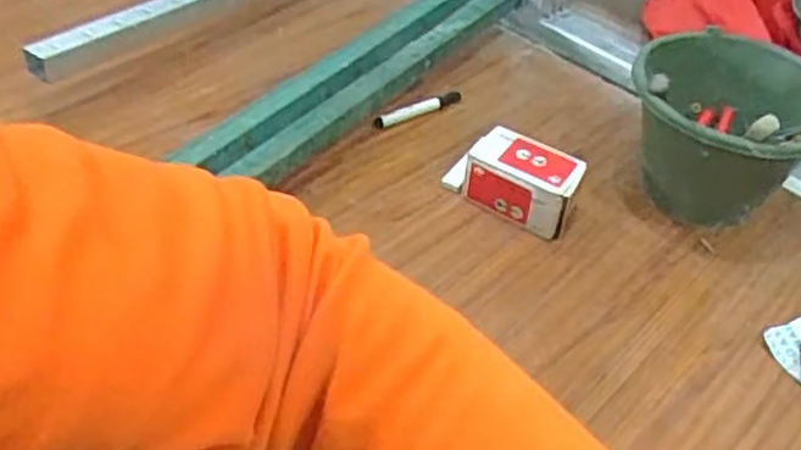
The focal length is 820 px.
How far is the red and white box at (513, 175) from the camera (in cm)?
102.3
